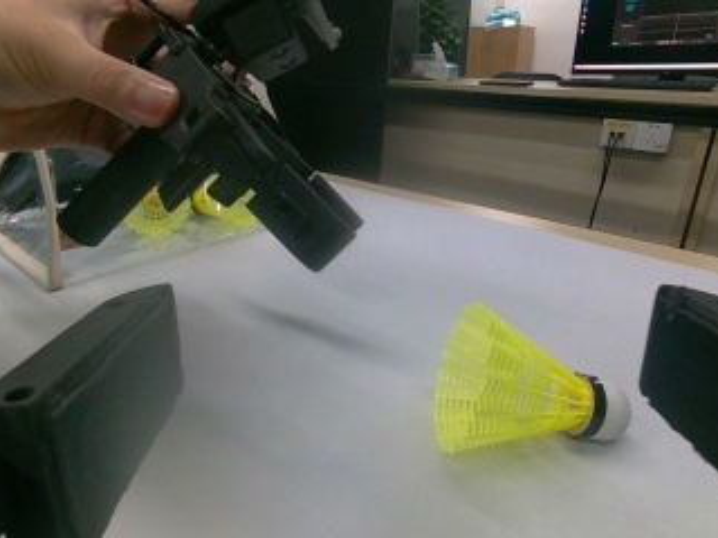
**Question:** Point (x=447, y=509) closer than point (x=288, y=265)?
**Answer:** yep

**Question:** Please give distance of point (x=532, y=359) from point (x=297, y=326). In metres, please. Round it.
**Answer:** about 0.16 m

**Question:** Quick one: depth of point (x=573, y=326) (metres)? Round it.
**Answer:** about 0.31 m

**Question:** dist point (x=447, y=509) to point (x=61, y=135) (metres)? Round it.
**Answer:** about 0.24 m

